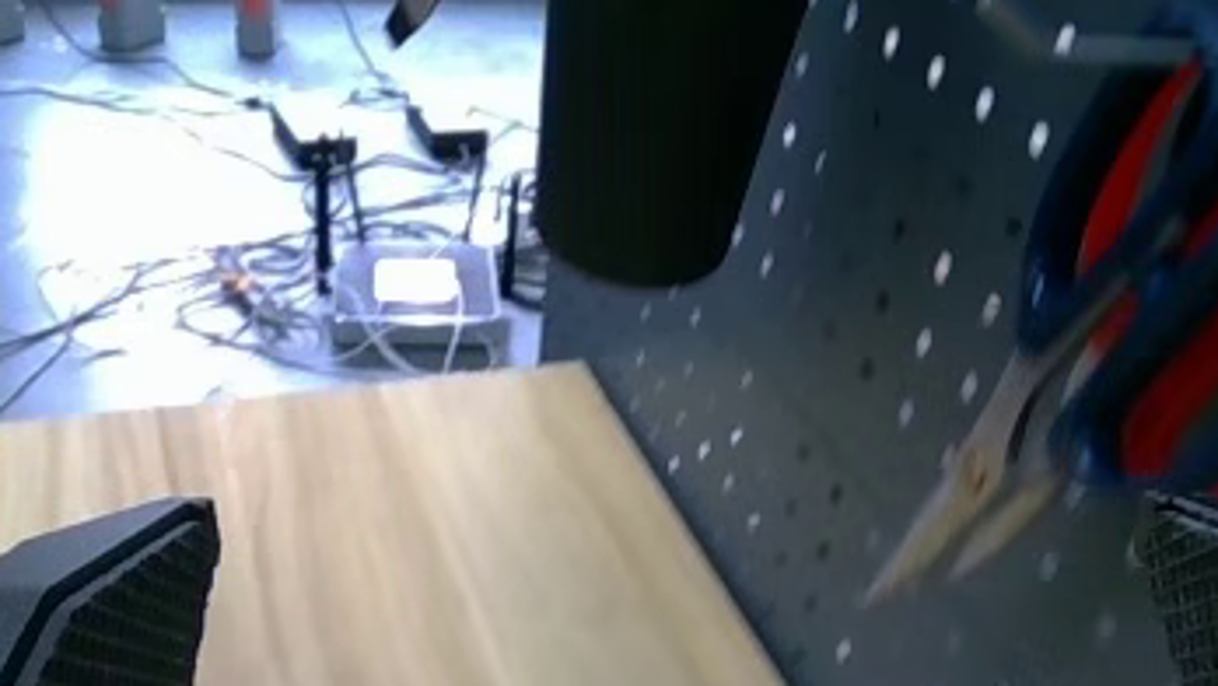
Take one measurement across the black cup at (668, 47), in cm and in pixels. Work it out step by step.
Actual size ≈ 6.2 cm
Edge pixels: (546, 43), (787, 51)
Size in pixels = √((787 - 546)² + (51 - 43)²) = 241 px
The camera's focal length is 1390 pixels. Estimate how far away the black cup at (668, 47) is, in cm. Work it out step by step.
Distance = focal length × actual size / size in pixels = 1390 × 6.2 / 241 = 35.8 cm
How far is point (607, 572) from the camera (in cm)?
54.2
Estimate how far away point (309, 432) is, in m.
0.613
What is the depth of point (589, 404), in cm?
64.7
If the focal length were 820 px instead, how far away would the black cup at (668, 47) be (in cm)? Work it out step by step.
Distance = focal length × actual size / size in pixels = 820 × 6.2 / 241 = 21.1 cm
